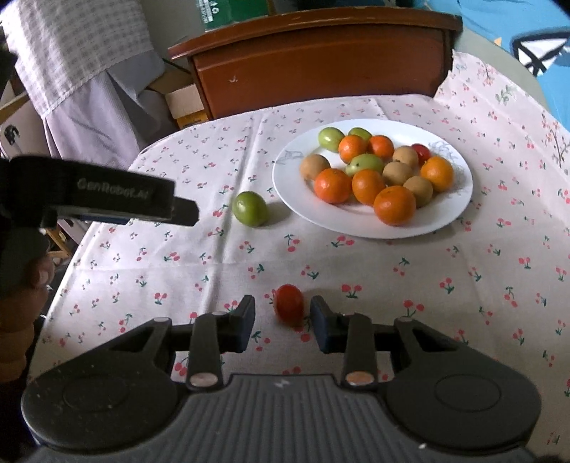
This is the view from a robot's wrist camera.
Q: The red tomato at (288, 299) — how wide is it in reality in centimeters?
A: It measures about 1.9 centimeters.
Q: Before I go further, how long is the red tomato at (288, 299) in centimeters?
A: I'd say 2.6 centimeters.
